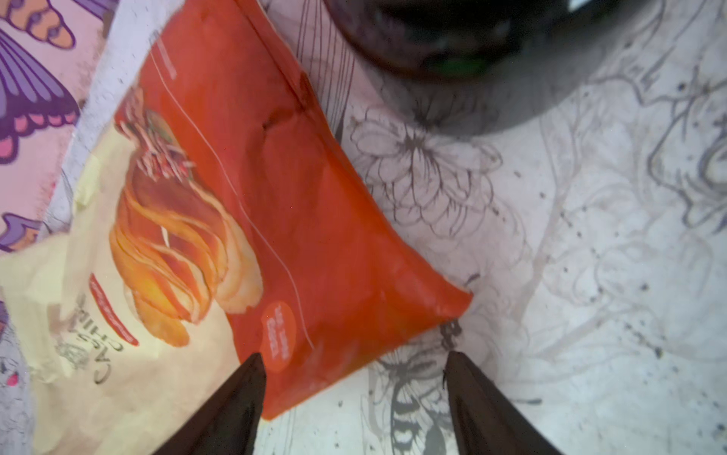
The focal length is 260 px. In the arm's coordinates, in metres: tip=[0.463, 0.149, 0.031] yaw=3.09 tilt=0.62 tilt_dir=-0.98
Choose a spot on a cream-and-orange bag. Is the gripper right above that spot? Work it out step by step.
Cream-and-orange bag: pixel (231, 250)
Spot straight below the gripper: (358, 369)
Offset right in the picture ≈ -0.065 m
Offset up in the picture ≈ 0.039 m
Picture right, in the arm's axes = (cos(yaw), sin(yaw)) = (cos(3.09), sin(3.09)) = (-0.999, 0.052)
Picture up, in the arm's axes = (-sin(yaw), cos(yaw)) = (-0.052, -0.999)
Move = offset right × picture right + offset up × picture up = -0.065 × (-0.999, 0.052) + 0.039 × (-0.052, -0.999) = (0.063, -0.042) m
New position = tip + move = (0.463, 0.149) + (0.063, -0.042) = (0.526, 0.107) m
Distance to move = √(0.063² + (-0.042)²) = 0.076 m
Lined up (within 0.02 m)? 0.076 ≥ 0.02, so no
